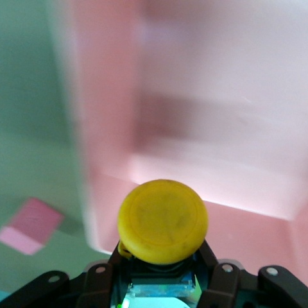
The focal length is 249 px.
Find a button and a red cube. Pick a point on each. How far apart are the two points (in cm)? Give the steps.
Button: pixel (163, 221), depth ~ 10.4 cm
Red cube: pixel (30, 224), depth ~ 38.6 cm
Difference in the image plane ~ 24.2 cm
Depth difference = 38.6 - 10.4 = 28.2 cm
Straight-line distance = sqrt(difference in the image plane**2 + depth difference**2) = sqrt(24.2**2 + 28.2**2) = 37.2 cm
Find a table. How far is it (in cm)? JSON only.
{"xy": [12, 115], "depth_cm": 31.1}
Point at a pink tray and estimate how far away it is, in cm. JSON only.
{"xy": [243, 128], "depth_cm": 26.2}
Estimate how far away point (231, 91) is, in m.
0.240
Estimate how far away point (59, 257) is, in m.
0.538
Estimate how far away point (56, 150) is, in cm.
33.4
